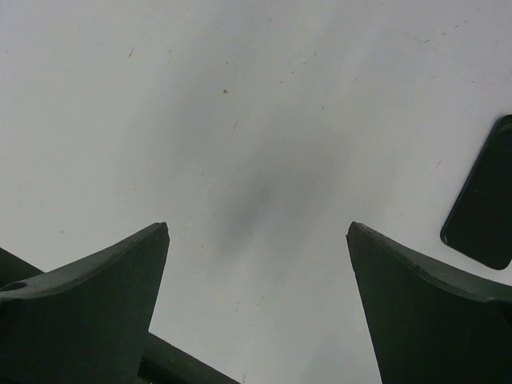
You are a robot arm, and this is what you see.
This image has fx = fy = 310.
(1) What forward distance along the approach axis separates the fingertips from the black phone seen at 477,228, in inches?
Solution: 3.4
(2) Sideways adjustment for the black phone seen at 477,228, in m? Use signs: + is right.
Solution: 0.218
